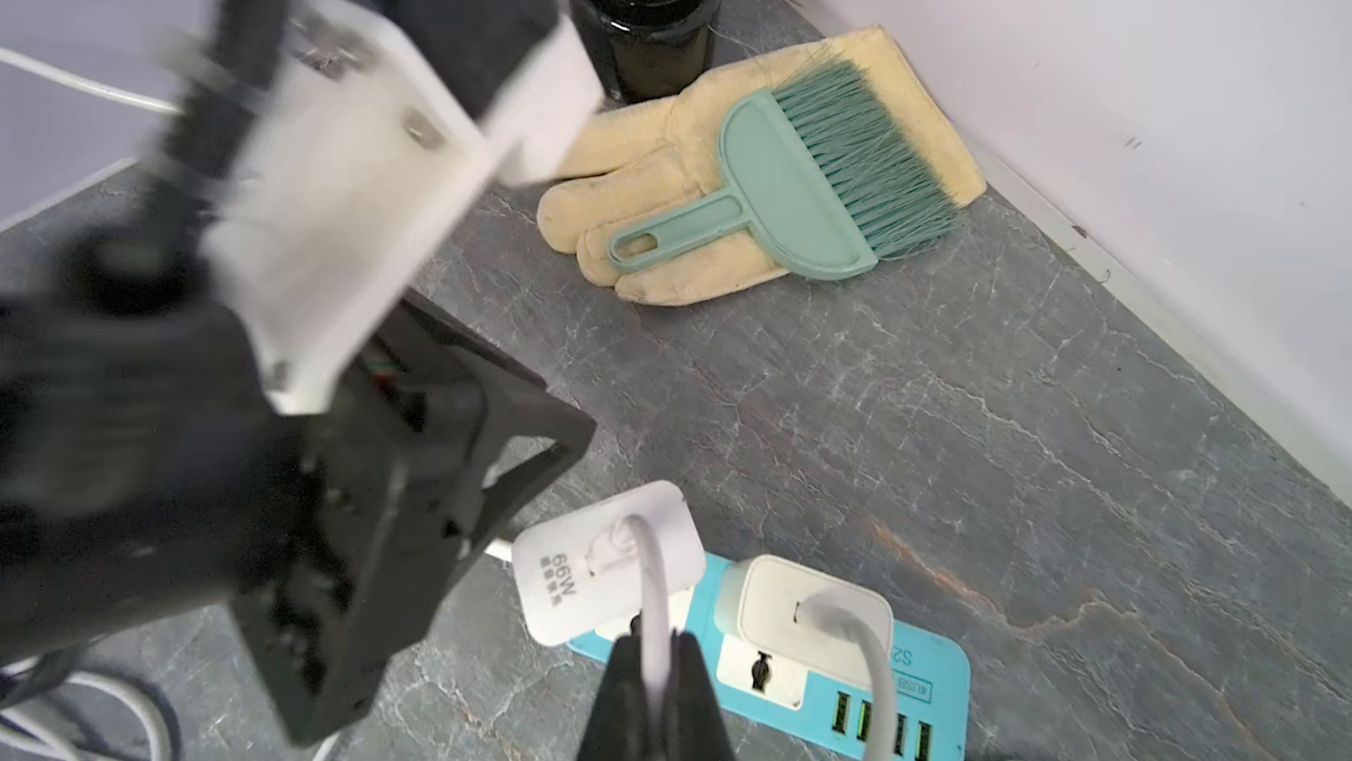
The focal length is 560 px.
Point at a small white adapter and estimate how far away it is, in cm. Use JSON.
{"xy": [576, 566], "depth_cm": 13.1}
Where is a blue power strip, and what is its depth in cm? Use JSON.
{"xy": [828, 719], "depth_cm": 20.9}
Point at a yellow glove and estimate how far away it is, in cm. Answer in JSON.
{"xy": [643, 161], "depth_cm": 32.2}
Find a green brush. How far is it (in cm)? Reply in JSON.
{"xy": [833, 192], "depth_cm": 30.8}
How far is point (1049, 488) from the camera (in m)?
0.269
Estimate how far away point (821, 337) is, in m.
0.292
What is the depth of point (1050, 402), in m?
0.283
